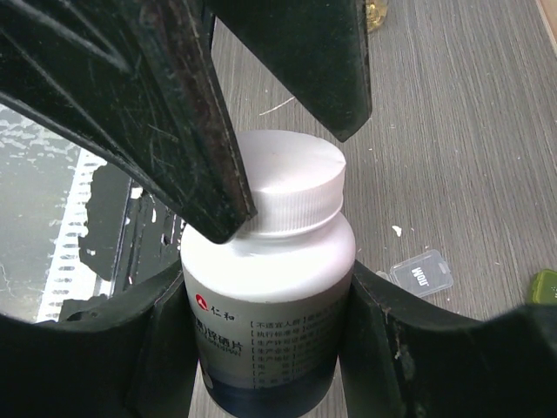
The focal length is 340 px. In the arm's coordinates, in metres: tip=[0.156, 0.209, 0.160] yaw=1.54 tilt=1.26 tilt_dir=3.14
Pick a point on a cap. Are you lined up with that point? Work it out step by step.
Cap: pixel (294, 170)
Going straight down, the gripper lands at: (268, 253)
Error right in the picture: about 0.013 m
Error up in the picture: about 0.001 m
Picture right, in the arm's axes = (cos(yaw), sin(yaw)) = (cos(1.54), sin(1.54)) = (0.031, 1.000)
Picture up, in the arm's axes = (-sin(yaw), cos(yaw)) = (-1.000, 0.031)
Move = error right * picture right + error up * picture up = 0.013 * (0.031, 1.000) + 0.001 * (-1.000, 0.031) = (-0.001, 0.013) m
Goal = tip + move = (0.156, 0.209) + (-0.001, 0.013) = (0.155, 0.222) m
Length of the move = sqrt((-0.001)^2 + 0.013^2) = 0.013 m
Lined up (within 0.02 m)? 0.013 < 0.02, so yes
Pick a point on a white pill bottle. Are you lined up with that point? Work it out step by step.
White pill bottle: pixel (267, 291)
Going straight down, the gripper lands at: (268, 253)
Error right in the picture: about 0.006 m
Error up in the picture: about -0.026 m
Picture right, in the arm's axes = (cos(yaw), sin(yaw)) = (cos(1.54), sin(1.54)) = (0.031, 1.000)
Picture up, in the arm's axes = (-sin(yaw), cos(yaw)) = (-1.000, 0.031)
Move = error right * picture right + error up * picture up = 0.006 * (0.031, 1.000) + (-0.026) * (-1.000, 0.031) = (0.026, 0.005) m
Goal = tip + move = (0.156, 0.209) + (0.026, 0.005) = (0.182, 0.214) m
Length of the move = sqrt(0.026^2 + 0.005^2) = 0.026 m
Lined up (within 0.02 m)? 0.026 >= 0.02, so no
